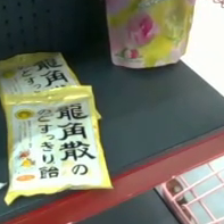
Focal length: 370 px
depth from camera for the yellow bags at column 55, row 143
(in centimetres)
48.2 centimetres, roughly.
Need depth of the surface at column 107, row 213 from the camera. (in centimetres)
86.4 centimetres or so.
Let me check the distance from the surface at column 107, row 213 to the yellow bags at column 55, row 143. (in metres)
approx 0.435 metres
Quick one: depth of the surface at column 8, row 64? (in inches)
It's 24.3 inches away.
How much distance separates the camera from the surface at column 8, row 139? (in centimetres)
The depth is 49.4 centimetres.
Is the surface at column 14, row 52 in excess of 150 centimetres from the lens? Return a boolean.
false
